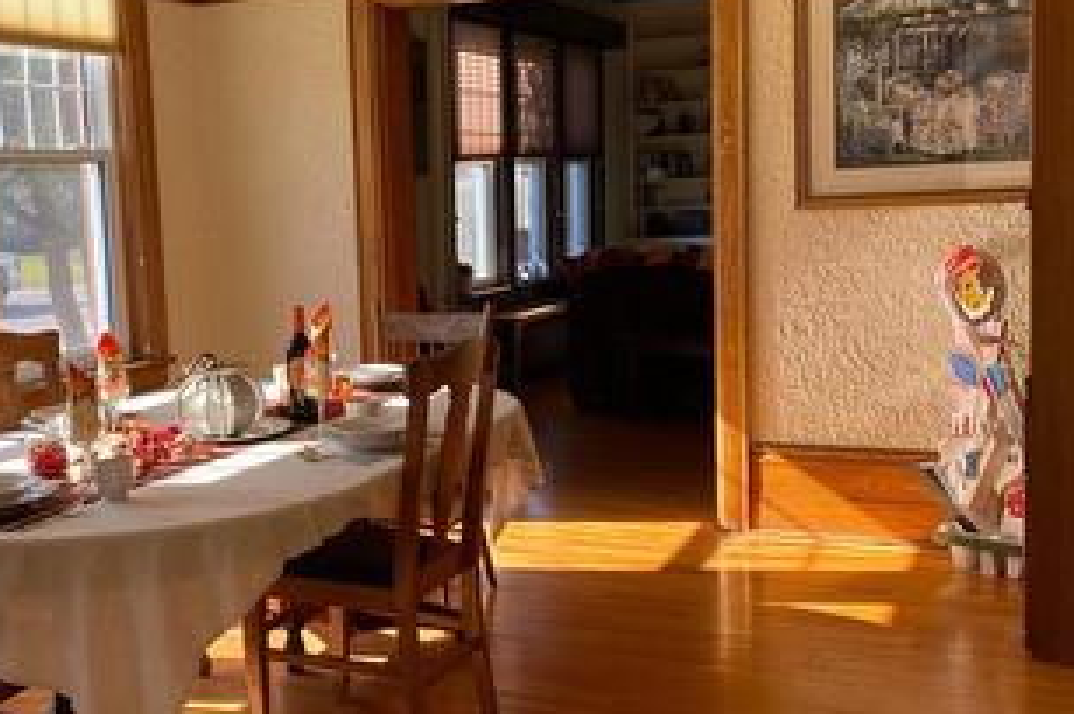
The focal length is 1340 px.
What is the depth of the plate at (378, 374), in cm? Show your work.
Edges: (349, 376), (406, 375)
Real size ≈ 16.3 cm
Size in pixels = √((406 - 349)² + (376 - 375)²) = 57 px
Depth = focal length · real size / size in pixels = 1340 · 16.3 / 57 = 383.2 cm
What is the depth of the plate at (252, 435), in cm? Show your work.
Edges: (197, 440), (291, 422)
Real size ≈ 22.7 cm
Size in pixels = √((291 - 197)² + (440 - 422)²) = 96 px
Depth = focal length · real size / size in pixels = 1340 · 22.7 / 96 = 316.9 cm
